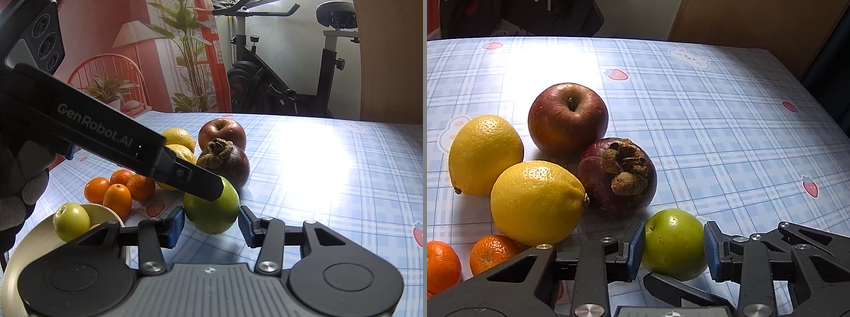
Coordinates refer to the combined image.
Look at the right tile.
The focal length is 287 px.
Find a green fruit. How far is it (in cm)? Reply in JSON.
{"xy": [673, 244], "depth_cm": 15.4}
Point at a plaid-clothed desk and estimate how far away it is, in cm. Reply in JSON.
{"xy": [736, 138], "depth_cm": 33.0}
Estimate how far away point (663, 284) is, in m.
0.15
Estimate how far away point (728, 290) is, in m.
0.21
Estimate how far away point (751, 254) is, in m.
0.09
